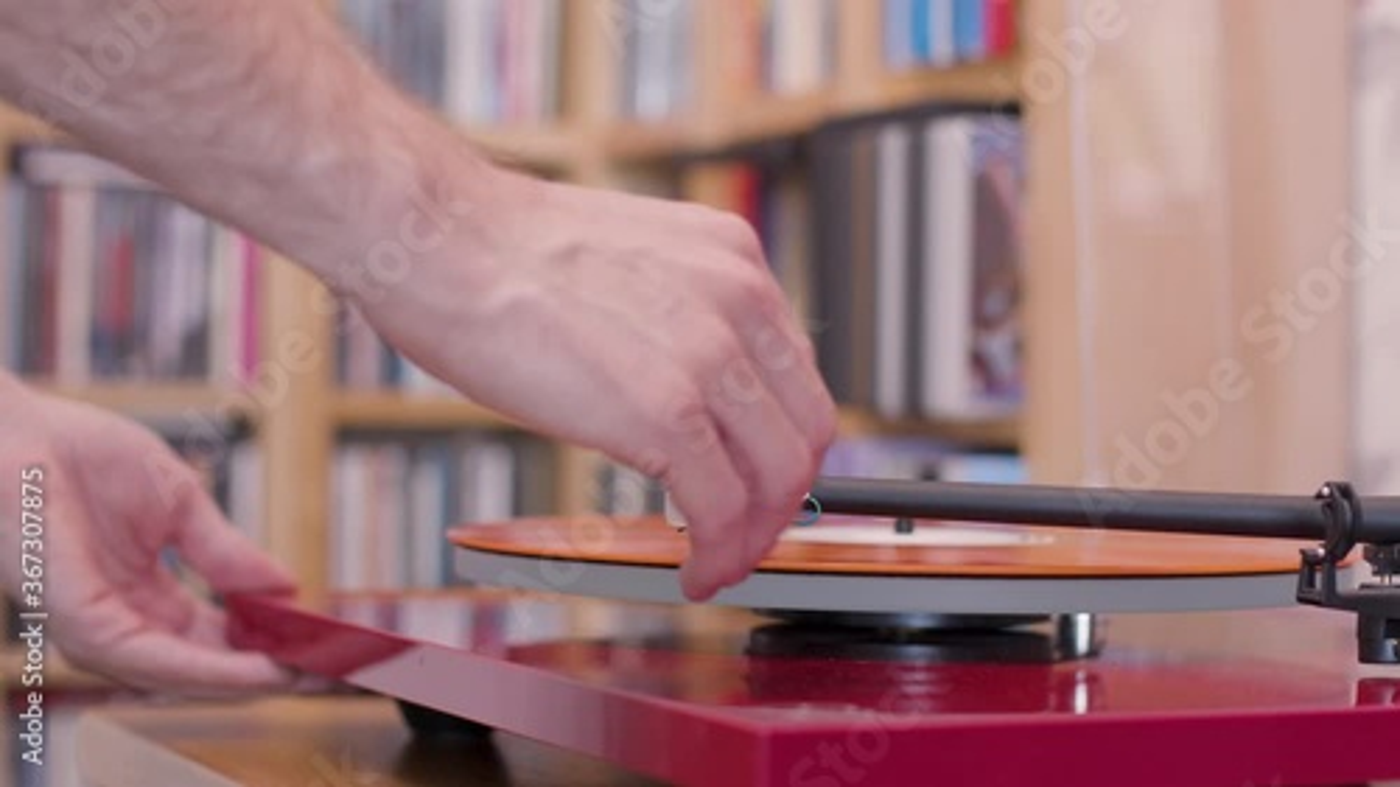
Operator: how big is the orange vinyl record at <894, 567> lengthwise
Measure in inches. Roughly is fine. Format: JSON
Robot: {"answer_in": 12}
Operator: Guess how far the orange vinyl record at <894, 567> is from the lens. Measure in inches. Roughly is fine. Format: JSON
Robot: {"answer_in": 45}
